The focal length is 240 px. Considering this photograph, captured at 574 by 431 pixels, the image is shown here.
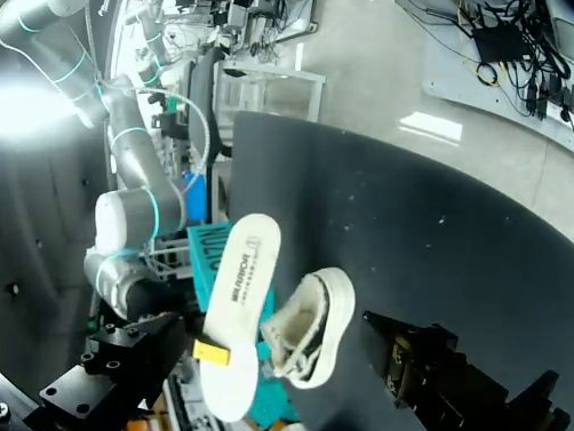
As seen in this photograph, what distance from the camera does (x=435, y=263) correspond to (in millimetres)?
196

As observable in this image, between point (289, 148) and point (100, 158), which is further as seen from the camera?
point (100, 158)

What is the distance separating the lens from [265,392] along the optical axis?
1519 mm

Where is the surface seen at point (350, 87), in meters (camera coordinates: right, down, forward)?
(0.366, -0.728, 1.203)

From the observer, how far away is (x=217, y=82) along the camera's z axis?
1109 millimetres

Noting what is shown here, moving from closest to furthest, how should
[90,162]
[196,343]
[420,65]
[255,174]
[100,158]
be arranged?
[196,343] < [255,174] < [420,65] < [90,162] < [100,158]

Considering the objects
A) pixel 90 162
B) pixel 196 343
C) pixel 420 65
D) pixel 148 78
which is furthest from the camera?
pixel 90 162

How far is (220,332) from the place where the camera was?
0.230m

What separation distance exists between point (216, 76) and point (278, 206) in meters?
1.002

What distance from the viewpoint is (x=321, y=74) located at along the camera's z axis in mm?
1401

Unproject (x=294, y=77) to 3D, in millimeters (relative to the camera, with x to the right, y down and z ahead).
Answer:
(58, -854, 1316)

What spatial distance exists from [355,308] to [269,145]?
36.4cm

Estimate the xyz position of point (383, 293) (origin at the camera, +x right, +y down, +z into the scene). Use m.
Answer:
(0.115, 0.089, 0.258)

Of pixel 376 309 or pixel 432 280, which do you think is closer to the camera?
pixel 432 280

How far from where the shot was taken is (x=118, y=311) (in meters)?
0.281

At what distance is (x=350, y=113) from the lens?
1.250 metres

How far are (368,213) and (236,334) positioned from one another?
20.0 centimetres

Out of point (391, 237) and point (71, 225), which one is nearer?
point (391, 237)

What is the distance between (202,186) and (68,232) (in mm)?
3494

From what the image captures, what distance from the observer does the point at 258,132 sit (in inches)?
21.66

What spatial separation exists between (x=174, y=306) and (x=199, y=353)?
0.092m

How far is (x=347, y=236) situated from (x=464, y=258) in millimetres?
165

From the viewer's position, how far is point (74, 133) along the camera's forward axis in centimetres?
281.7
